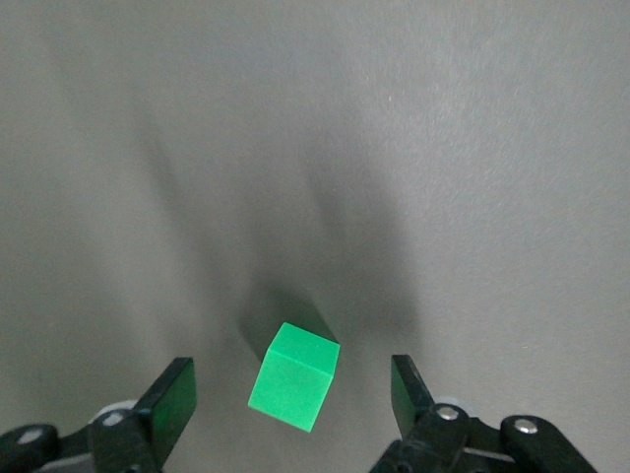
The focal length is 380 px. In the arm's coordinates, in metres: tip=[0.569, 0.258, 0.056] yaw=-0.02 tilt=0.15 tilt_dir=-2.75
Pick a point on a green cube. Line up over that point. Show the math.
Green cube: pixel (293, 379)
Where the gripper would land: (306, 354)
Gap right in the image ≈ -0.006 m
Gap up in the image ≈ -0.011 m
Image right, in the arm's axes = (cos(yaw), sin(yaw)) = (cos(-0.02), sin(-0.02)) = (1.000, -0.020)
Image up, in the arm's axes = (-sin(yaw), cos(yaw)) = (0.020, 1.000)
Move = gap right × image right + gap up × image up = -0.006 × (1.000, -0.020) + (-0.011) × (0.020, 1.000) = (-0.006, -0.011) m
New position = tip + move = (0.569, 0.258) + (-0.006, -0.011) = (0.563, 0.247) m
Length of the move = √((-0.006)² + (-0.011)²) = 0.013 m
Lined up before moving (within 0.02 m)? 0.013 < 0.02, so yes
